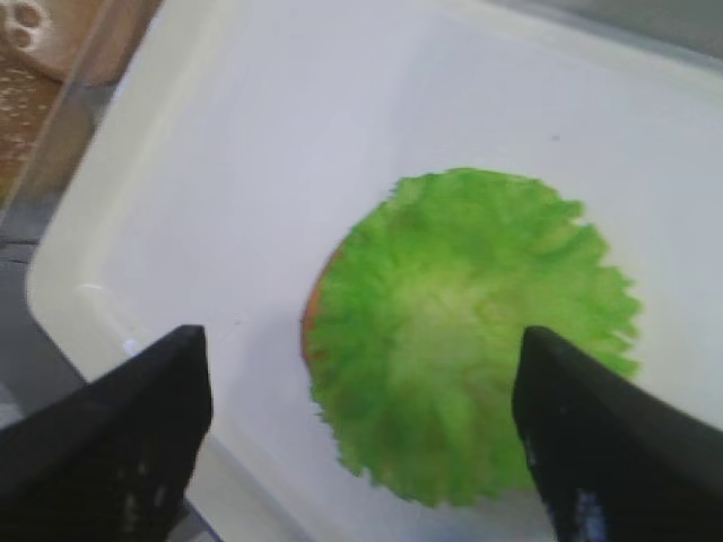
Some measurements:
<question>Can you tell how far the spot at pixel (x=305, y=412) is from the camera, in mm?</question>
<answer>238 millimetres</answer>
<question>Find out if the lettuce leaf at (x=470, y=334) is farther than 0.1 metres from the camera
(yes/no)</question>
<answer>Yes</answer>
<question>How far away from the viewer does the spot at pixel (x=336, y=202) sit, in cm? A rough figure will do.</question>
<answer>25 centimetres</answer>
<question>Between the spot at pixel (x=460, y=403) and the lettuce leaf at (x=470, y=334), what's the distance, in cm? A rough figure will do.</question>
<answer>2 centimetres</answer>
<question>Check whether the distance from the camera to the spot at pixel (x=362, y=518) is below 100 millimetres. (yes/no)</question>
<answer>No</answer>
